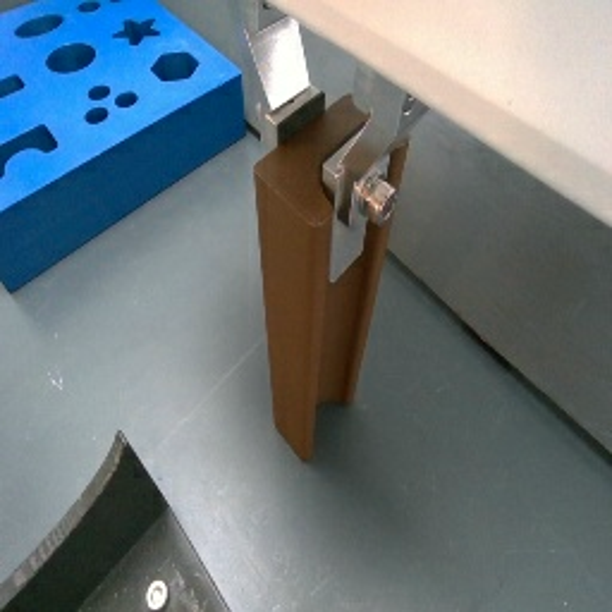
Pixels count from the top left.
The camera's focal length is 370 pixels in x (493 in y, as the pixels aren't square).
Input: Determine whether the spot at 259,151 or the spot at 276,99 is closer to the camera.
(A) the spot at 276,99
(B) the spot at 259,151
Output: A
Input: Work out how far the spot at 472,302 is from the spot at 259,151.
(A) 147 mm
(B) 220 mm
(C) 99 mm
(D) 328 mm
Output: B
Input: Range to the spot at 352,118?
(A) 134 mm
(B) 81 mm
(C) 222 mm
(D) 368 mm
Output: A
